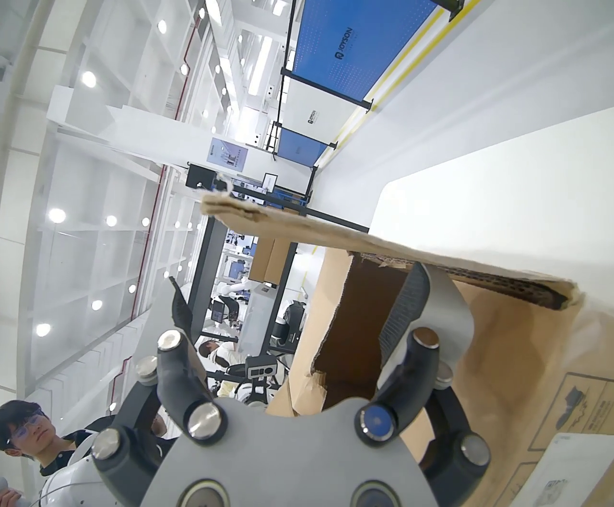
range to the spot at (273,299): 88 centimetres
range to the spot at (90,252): 406 centimetres
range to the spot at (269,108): 489 centimetres
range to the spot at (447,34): 130 centimetres
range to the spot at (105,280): 442 centimetres
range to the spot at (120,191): 444 centimetres
